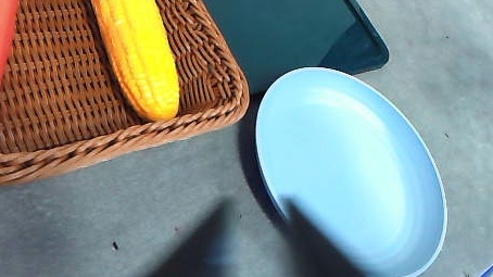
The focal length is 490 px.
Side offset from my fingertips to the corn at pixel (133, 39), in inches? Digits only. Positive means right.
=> -3.5
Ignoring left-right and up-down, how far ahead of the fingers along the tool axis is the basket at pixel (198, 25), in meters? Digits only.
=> 0.271
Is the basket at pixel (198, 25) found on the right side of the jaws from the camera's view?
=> No.
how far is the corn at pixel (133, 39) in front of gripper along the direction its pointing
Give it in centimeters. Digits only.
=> 23.3
